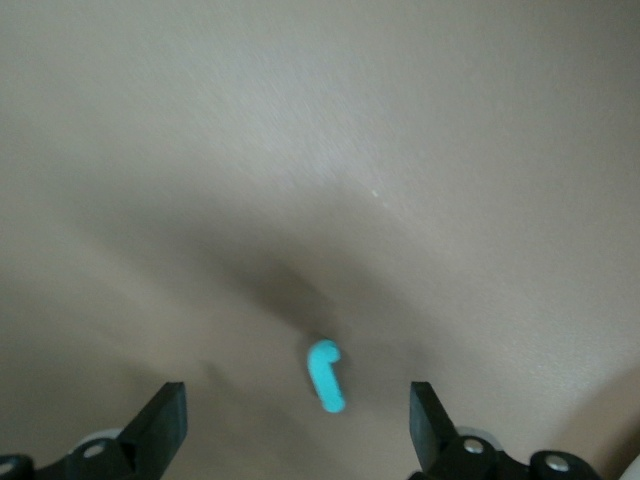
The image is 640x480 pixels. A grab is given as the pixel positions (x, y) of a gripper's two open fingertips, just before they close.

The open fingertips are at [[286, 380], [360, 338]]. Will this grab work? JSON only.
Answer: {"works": true}

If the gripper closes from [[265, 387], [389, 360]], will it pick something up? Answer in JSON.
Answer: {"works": true}

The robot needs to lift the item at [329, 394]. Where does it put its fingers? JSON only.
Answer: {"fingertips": [[288, 378], [361, 372]]}

